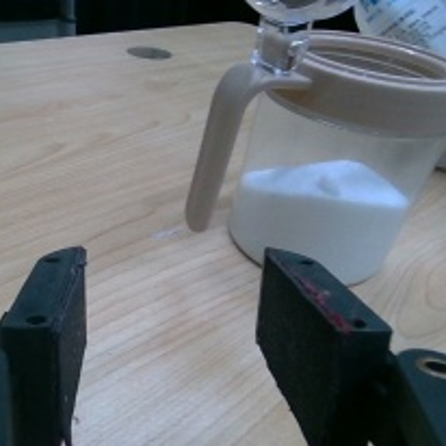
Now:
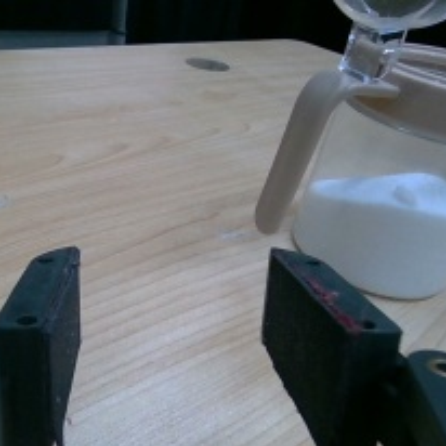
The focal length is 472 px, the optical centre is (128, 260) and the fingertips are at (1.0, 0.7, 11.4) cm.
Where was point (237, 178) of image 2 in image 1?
[175, 172]
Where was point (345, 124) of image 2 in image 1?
[267, 117]
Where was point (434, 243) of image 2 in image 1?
[361, 230]
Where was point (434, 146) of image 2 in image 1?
[351, 135]
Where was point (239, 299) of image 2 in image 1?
[174, 300]
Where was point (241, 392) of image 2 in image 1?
[184, 391]
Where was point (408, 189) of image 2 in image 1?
[331, 178]
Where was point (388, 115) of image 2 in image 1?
[305, 107]
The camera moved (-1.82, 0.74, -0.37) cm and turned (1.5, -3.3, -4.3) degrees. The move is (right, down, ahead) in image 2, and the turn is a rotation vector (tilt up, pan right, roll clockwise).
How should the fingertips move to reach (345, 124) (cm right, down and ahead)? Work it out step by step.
In image 1: (267, 117)
Lens distortion: small
With the camera's turn undone = (267, 117) rotated by (-1.5, 3.3, 4.3) degrees = (306, 140)
Disparity in x = 306 - 345 = -39 px
Pixels from centre = 306 - 128 = 178 px
Depth = (focal length × move right - pixels from centre × move ahead) / disparity = (472 × (-1.82) - 178 × (-0.37)) / (-39) = (-859.04 - (-65.86)) / (-39) = -793.18 / (-39) = 20.3 cm
Right of the camera = (x - centre x) × depth / focal length = (345 - 128) × 20.3 / 472 = 9.3 cm
Down from the camera = (y - centre y) × depth / focal length = (124 - 260) × 20.3 / 472 = -5.8 cm
From the fingertips = (right, down, depth) - fingertips = (9.3, -5.8, 20.3) - (1.0, 0.7, 11.4) = (8.3, -6.5, 8.9) cm
Between the fingers? no
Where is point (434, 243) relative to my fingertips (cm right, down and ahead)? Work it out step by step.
In image 1: (361, 230)
Lens distortion: small
With the camera's turn undone = (361, 230) rotated by (-1.5, 3.3, 4.3) degrees = (397, 261)
Disparity in x = 397 - 434 = -37 px
Pixels from centre = 397 - 128 = 269 px
Depth = (focal length × move right - pixels from centre × move ahead) / disparity = (472 × (-1.82) - 269 × (-0.37)) / (-37) = (-859.04 - (-99.53)) / (-37) = -759.51 / (-37) = 20.5 cm
Right of the camera = (x - centre x) × depth / focal length = (434 - 128) × 20.5 / 472 = 13.3 cm
Down from the camera = (y - centre y) × depth / focal length = (243 - 260) × 20.5 / 472 = -0.7 cm
From the fingertips = (right, down, depth) - fingertips = (13.3, -0.7, 20.5) - (1.0, 0.7, 11.4) = (12.3, -1.4, 9.1) cm
Between the fingers? no
